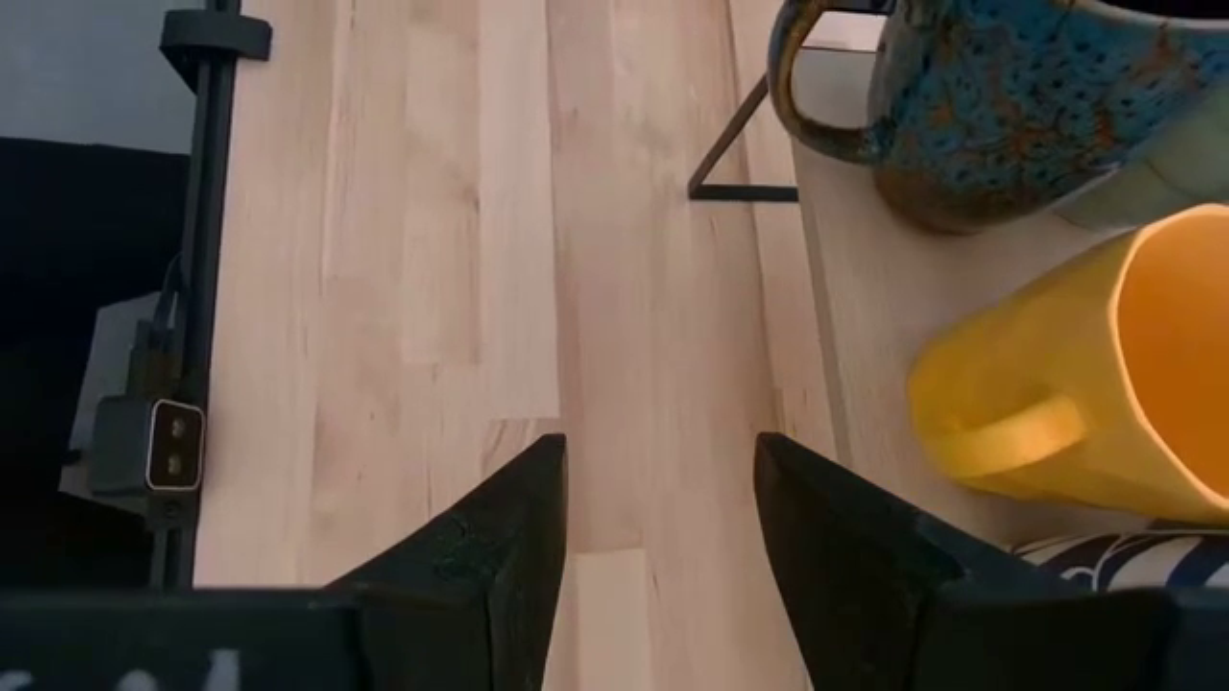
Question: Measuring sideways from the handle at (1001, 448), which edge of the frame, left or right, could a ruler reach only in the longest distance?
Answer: left

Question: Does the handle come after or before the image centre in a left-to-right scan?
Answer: after

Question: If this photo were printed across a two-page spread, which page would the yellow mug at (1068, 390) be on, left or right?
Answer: right

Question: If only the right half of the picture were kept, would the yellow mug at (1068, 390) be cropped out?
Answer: no

